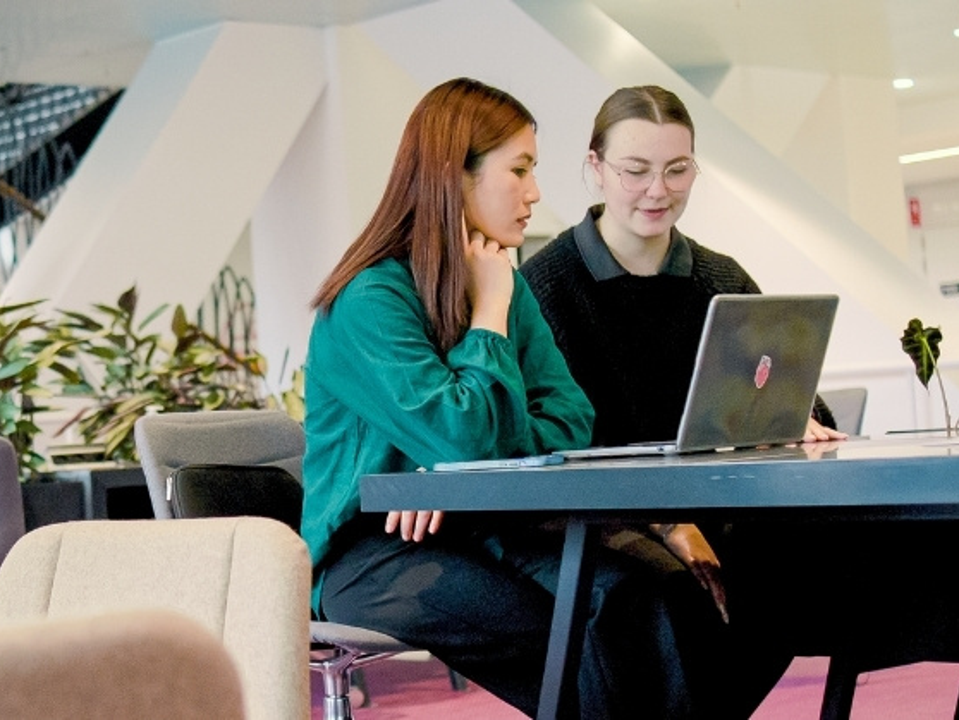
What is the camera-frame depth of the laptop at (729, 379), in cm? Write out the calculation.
Edges: (562, 454), (837, 297)
True size across the line of sight: about 40.2 cm
Size in pixels = sqrt((837 - 562)^2 + (454 - 297)^2) = 317 px
Focal length: about 1620 px
Distance from the camera = focal length * true size / size in pixels = 1620 * 40.2 / 317 = 205.4 cm
